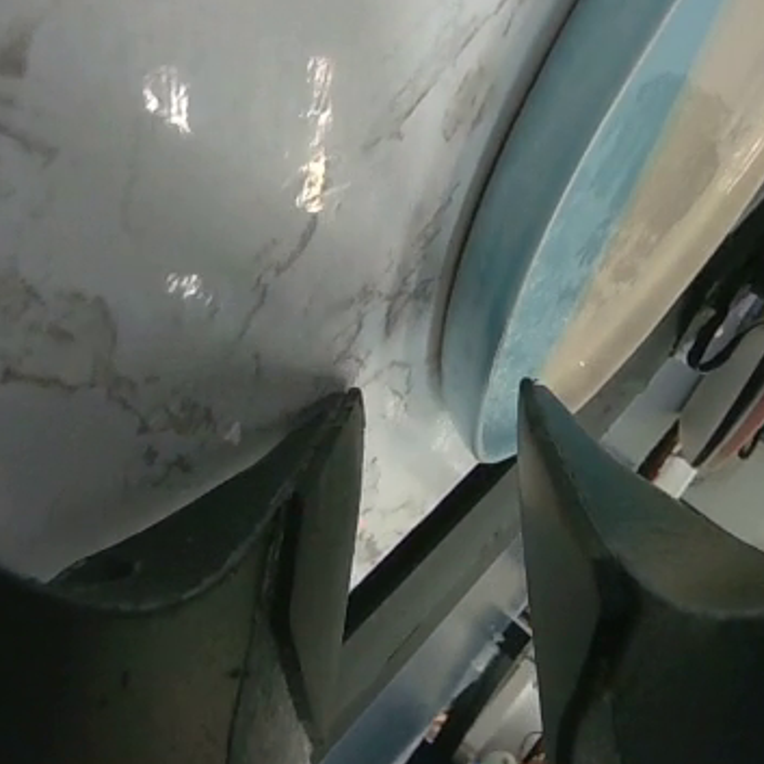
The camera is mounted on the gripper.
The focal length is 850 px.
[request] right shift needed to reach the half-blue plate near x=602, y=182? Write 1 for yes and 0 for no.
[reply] 1
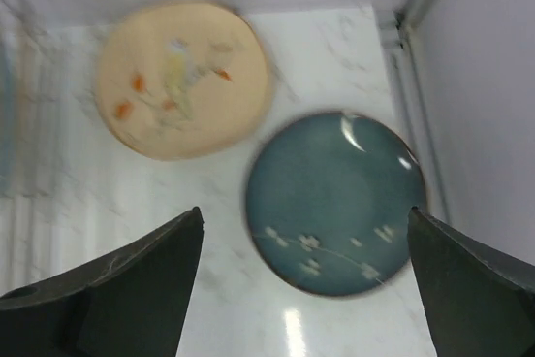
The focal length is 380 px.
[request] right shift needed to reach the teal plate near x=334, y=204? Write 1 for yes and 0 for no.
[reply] 1
